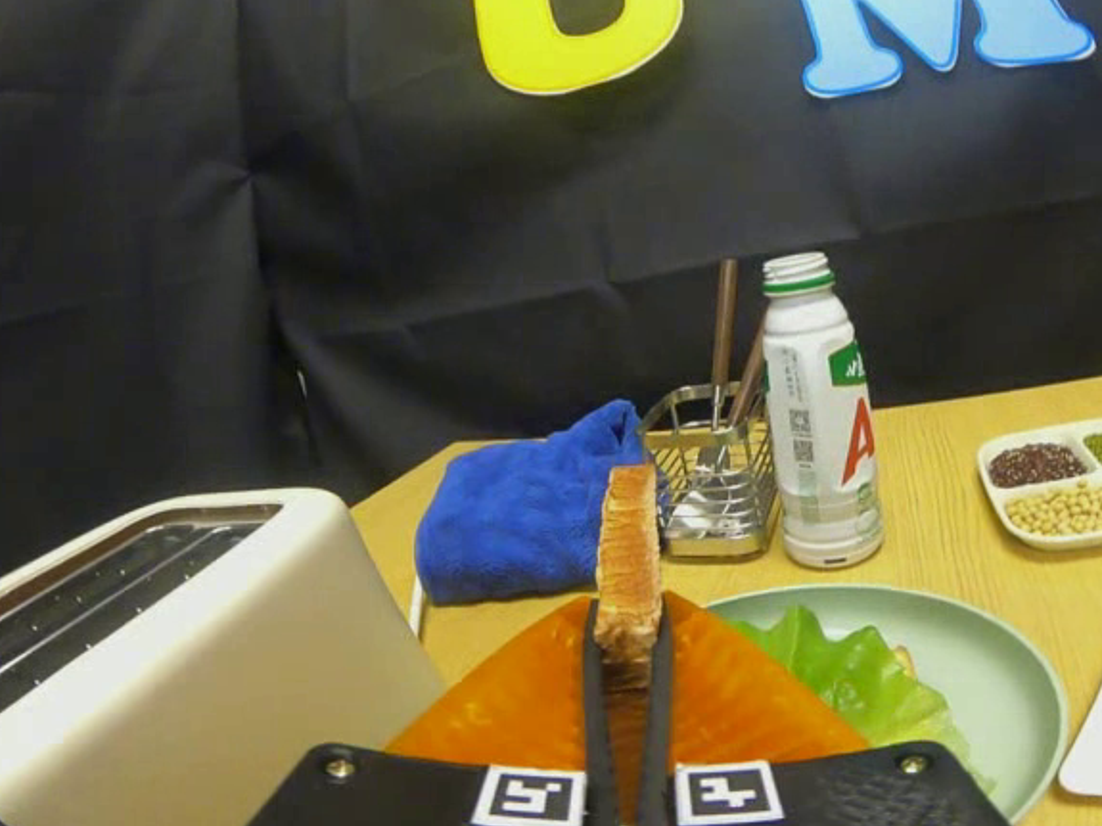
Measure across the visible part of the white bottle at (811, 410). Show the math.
Actual size ≈ 5.6 cm
Edge pixels: (769, 416), (868, 404)
Size in the image = √((868 - 769)² + (416 - 404)²) = 100 px
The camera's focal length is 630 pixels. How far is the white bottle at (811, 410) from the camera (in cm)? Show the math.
Distance = focal length · actual size / size in the image = 630 · 5.6 / 100 = 35.3 cm
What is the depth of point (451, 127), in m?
0.779
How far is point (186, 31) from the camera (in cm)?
73.9
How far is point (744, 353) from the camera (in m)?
0.722
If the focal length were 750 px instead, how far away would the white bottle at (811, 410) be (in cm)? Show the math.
Distance = focal length · actual size / size in the image = 750 · 5.6 / 100 = 42.0 cm
